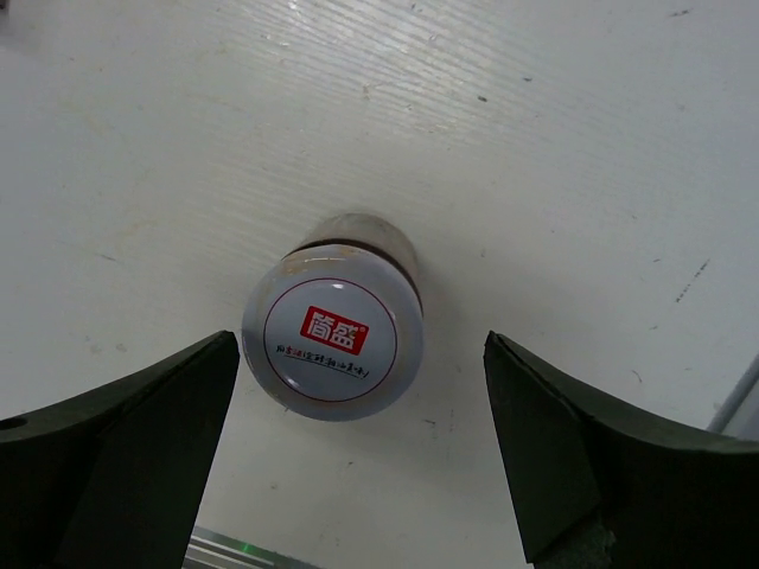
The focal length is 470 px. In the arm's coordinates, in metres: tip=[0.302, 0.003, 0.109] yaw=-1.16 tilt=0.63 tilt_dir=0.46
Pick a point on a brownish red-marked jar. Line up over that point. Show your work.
Brownish red-marked jar: at (333, 331)
Spot straight below the gripper: (360, 340)
Offset right in the picture ≈ -0.008 m
Offset up in the picture ≈ 0.004 m
Picture right, in the arm's axes = (cos(yaw), sin(yaw)) = (cos(-1.16), sin(-1.16)) = (0.399, -0.917)
Picture up, in the arm's axes = (-sin(yaw), cos(yaw)) = (0.917, 0.399)
Move = offset right · picture right + offset up · picture up = -0.008 · (0.399, -0.917) + 0.004 · (0.917, 0.399) = (0.000, 0.009) m
Target = tip + move = (0.302, 0.003) + (0.000, 0.009) = (0.302, 0.012) m
Distance to move = √(0.000² + 0.009²) = 0.009 m
Already lined up (within 0.02 m)? 0.009 < 0.02, so yes
